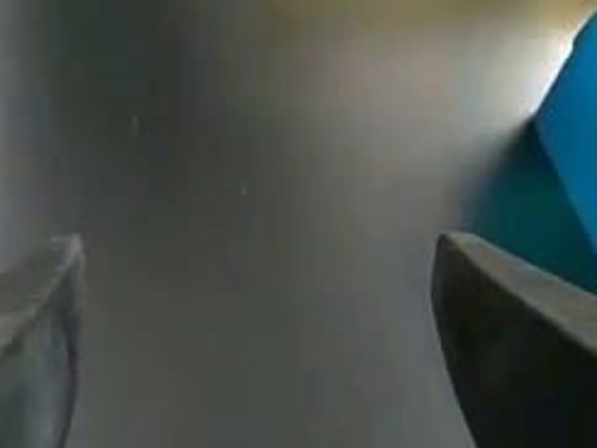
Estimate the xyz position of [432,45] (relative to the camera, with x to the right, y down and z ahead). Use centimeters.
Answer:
(6.7, -9.2, 41.1)

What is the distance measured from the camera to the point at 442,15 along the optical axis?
1.406ft

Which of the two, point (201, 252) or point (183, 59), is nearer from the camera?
point (201, 252)

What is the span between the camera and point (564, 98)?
37.3 centimetres

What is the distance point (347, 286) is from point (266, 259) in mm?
32

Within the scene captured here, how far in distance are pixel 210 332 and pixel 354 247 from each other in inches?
2.87

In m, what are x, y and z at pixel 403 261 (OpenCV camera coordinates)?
(0.040, 0.014, 0.325)

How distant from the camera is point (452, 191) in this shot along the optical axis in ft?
1.172

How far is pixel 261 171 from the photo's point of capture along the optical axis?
326mm

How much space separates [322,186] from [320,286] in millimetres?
48

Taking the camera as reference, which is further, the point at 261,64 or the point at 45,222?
the point at 261,64

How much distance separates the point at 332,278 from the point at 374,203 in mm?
45

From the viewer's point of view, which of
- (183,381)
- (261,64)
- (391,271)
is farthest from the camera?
(261,64)

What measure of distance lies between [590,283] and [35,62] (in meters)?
0.249

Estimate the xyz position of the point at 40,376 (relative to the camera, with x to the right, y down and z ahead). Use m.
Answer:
(-0.027, 0.016, 0.083)

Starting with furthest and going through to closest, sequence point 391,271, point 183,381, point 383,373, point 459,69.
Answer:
point 459,69, point 391,271, point 383,373, point 183,381

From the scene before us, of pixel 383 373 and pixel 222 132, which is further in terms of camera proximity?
pixel 222 132

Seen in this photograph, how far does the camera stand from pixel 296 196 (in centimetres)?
32.4

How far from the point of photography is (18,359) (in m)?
0.075

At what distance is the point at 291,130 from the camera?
1.127 feet

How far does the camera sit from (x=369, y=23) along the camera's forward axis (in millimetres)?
403

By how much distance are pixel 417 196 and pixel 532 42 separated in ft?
0.485

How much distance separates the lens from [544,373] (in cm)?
8.5
